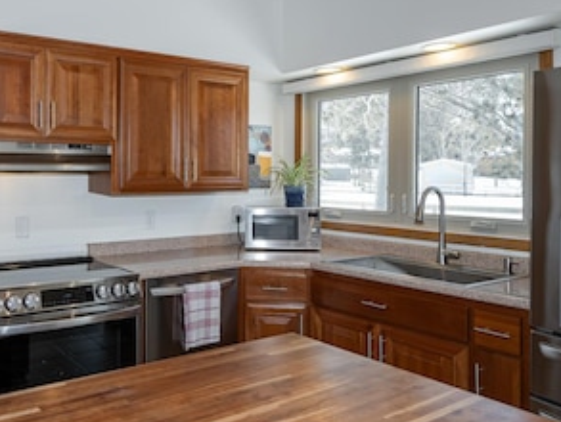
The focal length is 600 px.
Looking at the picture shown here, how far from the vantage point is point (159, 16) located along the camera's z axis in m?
3.46

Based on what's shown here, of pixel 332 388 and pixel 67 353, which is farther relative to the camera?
pixel 67 353

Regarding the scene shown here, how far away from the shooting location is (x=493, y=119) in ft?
11.2

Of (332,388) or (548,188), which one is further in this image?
(548,188)

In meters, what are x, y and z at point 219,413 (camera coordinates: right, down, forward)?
(-0.13, 0.41, 1.24)

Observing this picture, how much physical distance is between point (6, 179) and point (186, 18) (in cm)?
146

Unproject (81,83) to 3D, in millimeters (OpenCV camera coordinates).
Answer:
(-1015, -649, 2925)

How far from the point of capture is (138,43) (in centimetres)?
337

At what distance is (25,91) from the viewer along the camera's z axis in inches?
107

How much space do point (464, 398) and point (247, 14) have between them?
3026 mm

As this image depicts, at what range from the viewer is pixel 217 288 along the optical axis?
10.4ft

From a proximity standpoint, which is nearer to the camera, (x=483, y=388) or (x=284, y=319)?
(x=483, y=388)

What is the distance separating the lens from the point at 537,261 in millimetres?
2463

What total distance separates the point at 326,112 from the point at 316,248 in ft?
3.47

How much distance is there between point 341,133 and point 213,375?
2946mm

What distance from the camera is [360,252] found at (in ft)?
12.5

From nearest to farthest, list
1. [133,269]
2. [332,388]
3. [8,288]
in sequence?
[332,388]
[8,288]
[133,269]

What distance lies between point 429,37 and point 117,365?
225 cm

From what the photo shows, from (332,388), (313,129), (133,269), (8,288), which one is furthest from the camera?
(313,129)

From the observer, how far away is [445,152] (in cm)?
364

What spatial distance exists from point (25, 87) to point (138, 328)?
50.6 inches

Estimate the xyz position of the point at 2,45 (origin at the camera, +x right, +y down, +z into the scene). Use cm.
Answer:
(-131, -78, 264)

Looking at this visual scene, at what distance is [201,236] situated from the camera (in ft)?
12.6
